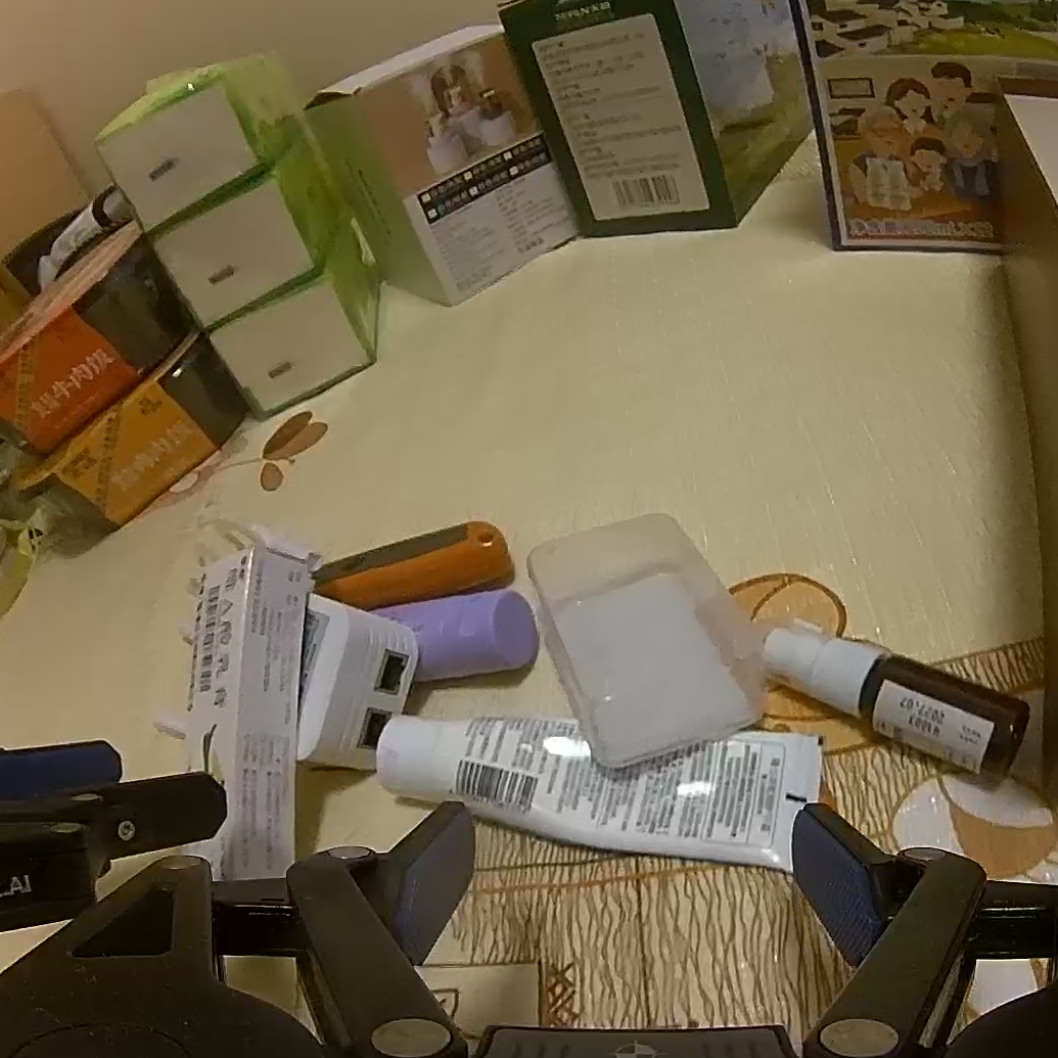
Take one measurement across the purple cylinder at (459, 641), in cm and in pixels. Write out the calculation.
Real span ≈ 3.0 cm
Endpoints: (452, 596), (466, 678)
Apparent span = √((466 - 452)² + (678 - 596)²) = 83 px
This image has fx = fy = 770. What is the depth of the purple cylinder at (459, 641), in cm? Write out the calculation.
Depth = focal length × real span / apparent span = 770 × 3.0 / 83 = 27.8 cm
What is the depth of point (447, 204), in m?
0.464
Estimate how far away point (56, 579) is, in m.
0.471
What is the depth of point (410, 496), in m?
0.372
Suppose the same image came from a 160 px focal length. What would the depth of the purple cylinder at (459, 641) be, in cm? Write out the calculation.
Depth = focal length × real span / apparent span = 160 × 3.0 / 83 = 5.8 cm
